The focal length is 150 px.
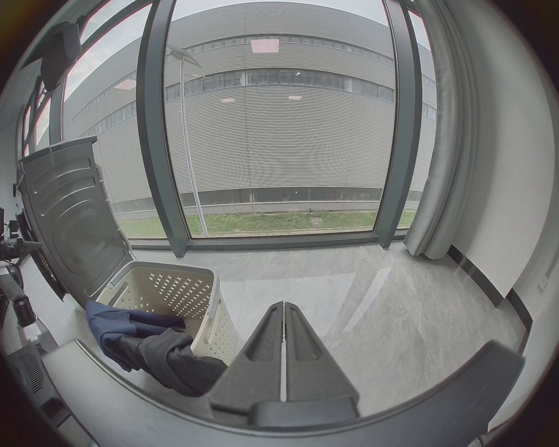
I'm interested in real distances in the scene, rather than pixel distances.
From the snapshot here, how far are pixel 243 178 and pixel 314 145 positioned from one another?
0.457 m

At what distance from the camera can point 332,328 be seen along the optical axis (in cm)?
53.9

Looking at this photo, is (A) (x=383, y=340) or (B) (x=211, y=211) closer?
(A) (x=383, y=340)

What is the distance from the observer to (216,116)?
0.688m

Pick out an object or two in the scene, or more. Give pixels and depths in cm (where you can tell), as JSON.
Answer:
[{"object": "black garment", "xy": [175, 361]}, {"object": "grey curtain", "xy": [437, 174]}, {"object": "basket", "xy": [175, 290], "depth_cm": 44.9}, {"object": "blue garment", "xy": [116, 326]}]

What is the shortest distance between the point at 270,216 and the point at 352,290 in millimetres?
665

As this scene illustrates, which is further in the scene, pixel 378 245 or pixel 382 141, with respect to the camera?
pixel 378 245

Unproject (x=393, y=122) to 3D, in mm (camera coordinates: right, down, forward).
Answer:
(741, -653, 725)

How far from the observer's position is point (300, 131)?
760mm

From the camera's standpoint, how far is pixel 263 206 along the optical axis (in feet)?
3.181

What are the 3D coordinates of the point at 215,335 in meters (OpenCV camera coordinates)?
(-0.158, 0.276, 0.305)

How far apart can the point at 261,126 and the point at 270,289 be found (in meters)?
0.867

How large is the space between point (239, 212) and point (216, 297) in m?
0.708

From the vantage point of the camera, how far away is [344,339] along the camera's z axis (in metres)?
0.490

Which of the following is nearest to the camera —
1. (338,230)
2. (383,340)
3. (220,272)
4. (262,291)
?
(383,340)

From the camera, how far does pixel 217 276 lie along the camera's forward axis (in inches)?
14.58

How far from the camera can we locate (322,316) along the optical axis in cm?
59.7

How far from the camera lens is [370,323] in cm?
53.6
